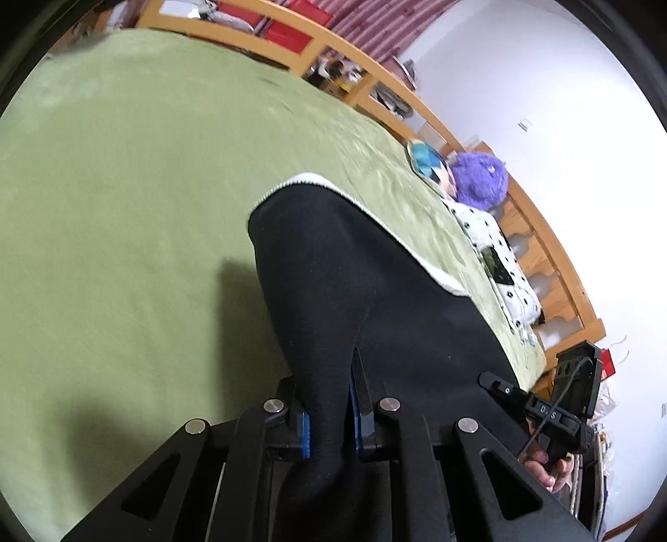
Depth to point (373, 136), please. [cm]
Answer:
83.4 cm
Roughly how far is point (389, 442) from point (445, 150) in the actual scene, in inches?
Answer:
60.9 in
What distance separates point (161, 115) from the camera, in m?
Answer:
0.240 m
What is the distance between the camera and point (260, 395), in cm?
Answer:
16.7 cm
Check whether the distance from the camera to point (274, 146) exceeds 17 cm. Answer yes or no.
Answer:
yes
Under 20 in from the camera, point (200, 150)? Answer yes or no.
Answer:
yes
